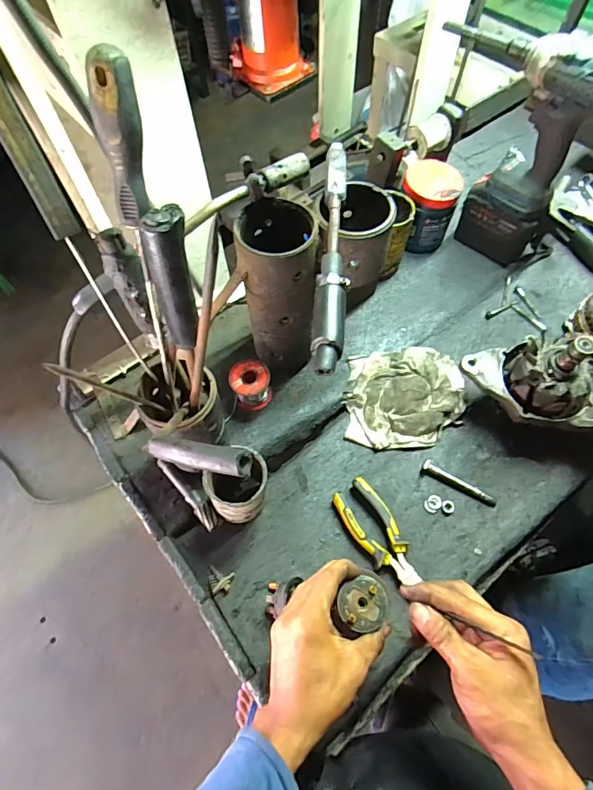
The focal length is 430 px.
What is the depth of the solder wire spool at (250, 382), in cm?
59.0
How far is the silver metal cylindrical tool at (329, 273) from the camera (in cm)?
42.2
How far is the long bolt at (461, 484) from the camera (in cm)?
55.4
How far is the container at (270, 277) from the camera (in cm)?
54.0
